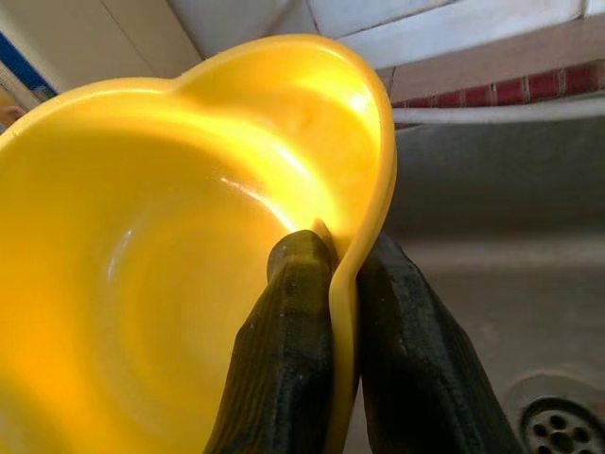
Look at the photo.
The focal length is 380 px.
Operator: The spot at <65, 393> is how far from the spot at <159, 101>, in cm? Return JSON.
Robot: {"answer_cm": 10.0}
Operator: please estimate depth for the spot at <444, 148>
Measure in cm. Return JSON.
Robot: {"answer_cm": 26.6}
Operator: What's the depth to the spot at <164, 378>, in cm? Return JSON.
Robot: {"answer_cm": 12.4}
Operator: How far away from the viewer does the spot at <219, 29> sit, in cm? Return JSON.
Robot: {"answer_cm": 35.3}
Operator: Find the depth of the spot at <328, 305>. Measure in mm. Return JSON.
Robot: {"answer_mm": 64}
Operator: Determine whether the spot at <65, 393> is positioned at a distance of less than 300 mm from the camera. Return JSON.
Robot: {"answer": true}
